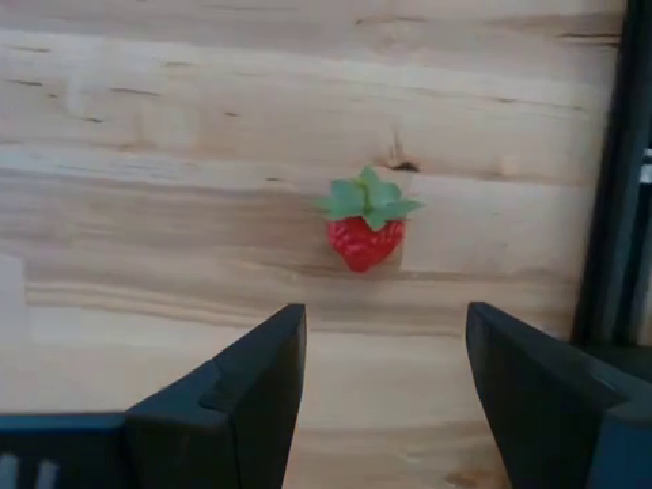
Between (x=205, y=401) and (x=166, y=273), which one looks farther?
(x=166, y=273)

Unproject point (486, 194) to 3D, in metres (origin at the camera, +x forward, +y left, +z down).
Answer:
(0.205, -0.077, -0.024)

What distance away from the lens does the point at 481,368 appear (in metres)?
0.093

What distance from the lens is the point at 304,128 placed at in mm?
200

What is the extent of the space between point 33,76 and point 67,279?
0.090 meters

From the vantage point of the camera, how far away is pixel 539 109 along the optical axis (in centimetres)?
19.9

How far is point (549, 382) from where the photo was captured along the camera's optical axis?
67 millimetres

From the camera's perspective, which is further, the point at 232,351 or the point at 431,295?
the point at 431,295

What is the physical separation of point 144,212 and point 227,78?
7.1cm

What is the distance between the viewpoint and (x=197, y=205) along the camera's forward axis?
206 mm

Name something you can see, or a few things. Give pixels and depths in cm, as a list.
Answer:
- strawberry (368,232): 17.7 cm

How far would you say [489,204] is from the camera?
20.6 cm

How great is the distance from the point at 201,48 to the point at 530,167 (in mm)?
159

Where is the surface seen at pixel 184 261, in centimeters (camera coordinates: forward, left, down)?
(21.0, 6.6, 0.8)

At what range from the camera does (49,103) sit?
19.7 cm

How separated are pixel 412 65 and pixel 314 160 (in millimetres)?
61

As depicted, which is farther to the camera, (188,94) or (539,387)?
(188,94)

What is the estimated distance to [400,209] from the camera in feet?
0.592
